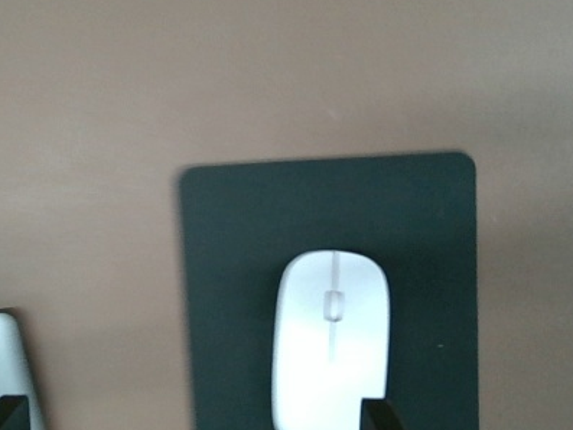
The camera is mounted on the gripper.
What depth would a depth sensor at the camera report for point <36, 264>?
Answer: 0.314 m
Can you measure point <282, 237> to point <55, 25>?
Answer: 0.173 m
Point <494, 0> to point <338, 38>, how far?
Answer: 0.079 m
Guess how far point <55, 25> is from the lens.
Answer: 0.299 m
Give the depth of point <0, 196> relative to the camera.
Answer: 0.310 m
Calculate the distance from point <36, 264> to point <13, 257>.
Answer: 0.015 m
